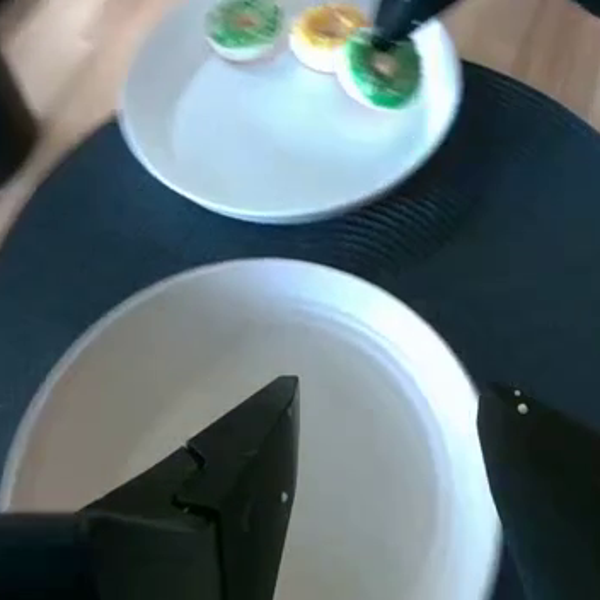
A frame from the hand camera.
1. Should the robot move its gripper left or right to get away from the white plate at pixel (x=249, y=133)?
right
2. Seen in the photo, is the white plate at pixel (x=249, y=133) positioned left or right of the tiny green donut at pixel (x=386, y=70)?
left
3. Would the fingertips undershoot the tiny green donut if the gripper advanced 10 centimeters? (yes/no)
yes
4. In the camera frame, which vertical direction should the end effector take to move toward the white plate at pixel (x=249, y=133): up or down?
up
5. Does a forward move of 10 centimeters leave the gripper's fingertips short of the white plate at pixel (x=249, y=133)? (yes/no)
yes
